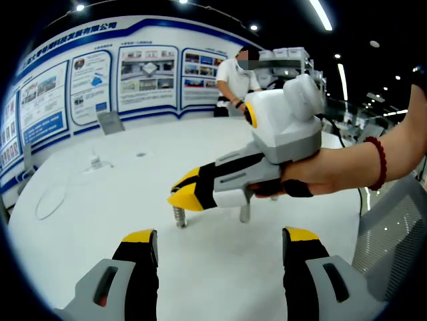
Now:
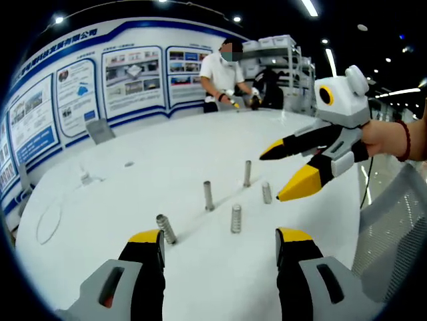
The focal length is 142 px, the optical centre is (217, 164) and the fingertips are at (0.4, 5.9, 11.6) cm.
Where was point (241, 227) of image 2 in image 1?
[249, 218]
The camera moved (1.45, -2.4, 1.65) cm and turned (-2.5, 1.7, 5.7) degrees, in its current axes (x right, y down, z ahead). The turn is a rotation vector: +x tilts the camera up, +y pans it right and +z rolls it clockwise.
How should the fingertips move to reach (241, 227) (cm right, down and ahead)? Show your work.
Match in image 1: (249, 218)
Lens distortion: too large to triangulate
Depth by eye ≈ 20.2 cm
Right of the camera ≈ 3.7 cm
Down from the camera ≈ 9.9 cm
Offset = (right, down, depth) − fingertips = (3.7, 9.9, 20.2) − (0.4, 5.9, 11.6) = (3.3, 4.0, 8.6) cm
Between the fingers? no
